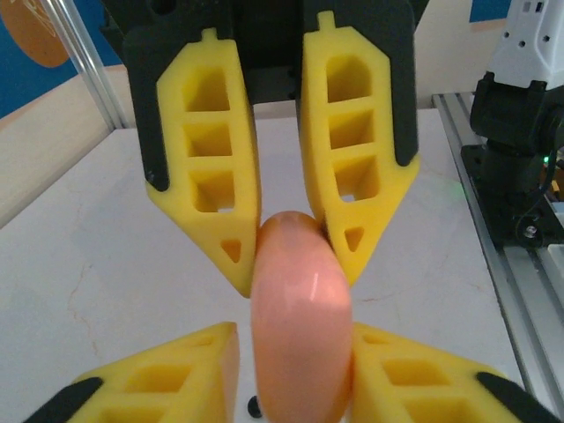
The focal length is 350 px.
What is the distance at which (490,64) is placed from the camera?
1.130 feet

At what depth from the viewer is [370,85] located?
0.272ft

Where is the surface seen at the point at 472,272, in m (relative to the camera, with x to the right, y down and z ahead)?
(0.195, 0.065, 0.353)

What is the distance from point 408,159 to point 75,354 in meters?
0.399

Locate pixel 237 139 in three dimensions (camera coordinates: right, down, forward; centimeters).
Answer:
(-1.1, -1.7, 8.2)

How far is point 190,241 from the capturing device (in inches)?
18.13

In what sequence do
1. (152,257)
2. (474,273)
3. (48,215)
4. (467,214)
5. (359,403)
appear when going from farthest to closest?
(48,215)
(152,257)
(467,214)
(474,273)
(359,403)

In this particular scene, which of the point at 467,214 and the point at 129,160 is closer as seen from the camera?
the point at 467,214

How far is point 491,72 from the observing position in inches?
13.69

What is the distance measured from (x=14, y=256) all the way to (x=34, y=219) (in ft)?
0.278

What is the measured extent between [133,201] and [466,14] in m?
0.642

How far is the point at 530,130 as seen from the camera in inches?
13.07

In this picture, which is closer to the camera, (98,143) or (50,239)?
(50,239)

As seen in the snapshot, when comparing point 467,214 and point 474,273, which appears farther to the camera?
point 467,214

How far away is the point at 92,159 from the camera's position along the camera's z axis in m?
0.704

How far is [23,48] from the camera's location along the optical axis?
0.637 m

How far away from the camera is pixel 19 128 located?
62.6cm

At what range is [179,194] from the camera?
0.272 feet

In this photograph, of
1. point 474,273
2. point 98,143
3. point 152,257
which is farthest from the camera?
point 98,143

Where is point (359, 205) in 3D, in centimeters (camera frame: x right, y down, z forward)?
(1.9, -0.1, 8.5)

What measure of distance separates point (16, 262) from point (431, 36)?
2.502 feet

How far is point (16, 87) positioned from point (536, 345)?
0.841 metres

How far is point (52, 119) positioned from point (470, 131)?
0.779m
